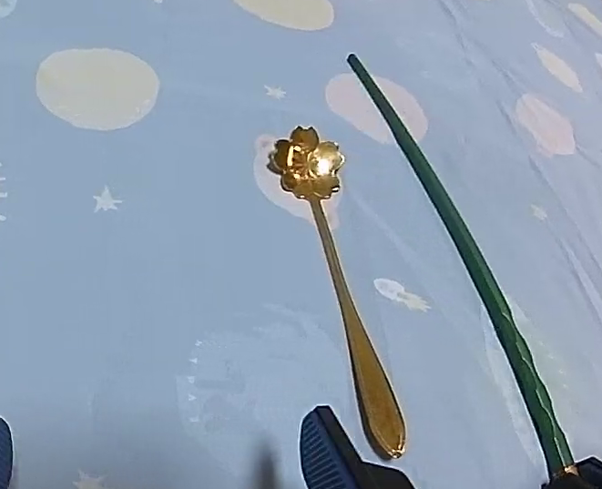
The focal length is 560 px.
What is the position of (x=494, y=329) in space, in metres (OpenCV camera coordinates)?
(0.072, 0.029, 0.195)

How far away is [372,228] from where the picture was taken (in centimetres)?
20.3

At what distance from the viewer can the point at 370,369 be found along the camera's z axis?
6.64 inches

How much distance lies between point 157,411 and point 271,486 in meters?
0.038

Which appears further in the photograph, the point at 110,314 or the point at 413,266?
the point at 413,266

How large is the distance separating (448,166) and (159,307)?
141 millimetres

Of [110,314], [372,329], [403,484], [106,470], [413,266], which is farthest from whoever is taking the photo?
[413,266]

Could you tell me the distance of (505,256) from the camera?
0.712 ft

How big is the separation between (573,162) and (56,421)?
27.2 cm

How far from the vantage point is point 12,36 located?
0.682ft

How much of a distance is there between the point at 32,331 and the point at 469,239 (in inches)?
6.37

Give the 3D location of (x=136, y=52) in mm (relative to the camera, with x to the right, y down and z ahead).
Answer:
(-67, -83, 222)

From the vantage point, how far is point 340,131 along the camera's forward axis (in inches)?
8.96

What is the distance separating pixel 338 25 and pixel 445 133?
0.267 ft

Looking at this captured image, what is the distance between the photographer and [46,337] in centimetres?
14.4

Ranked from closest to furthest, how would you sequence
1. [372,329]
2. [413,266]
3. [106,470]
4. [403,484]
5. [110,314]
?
[403,484] < [106,470] < [110,314] < [372,329] < [413,266]

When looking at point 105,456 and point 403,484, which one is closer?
point 403,484

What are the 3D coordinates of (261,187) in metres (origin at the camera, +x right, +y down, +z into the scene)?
(-0.014, -0.020, 0.198)

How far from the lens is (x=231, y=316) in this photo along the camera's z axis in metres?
0.166

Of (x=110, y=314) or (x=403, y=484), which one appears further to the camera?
(x=110, y=314)

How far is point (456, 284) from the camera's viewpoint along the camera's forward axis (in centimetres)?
20.1

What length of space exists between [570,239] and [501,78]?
0.107m

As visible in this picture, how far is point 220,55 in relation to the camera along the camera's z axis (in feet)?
0.773
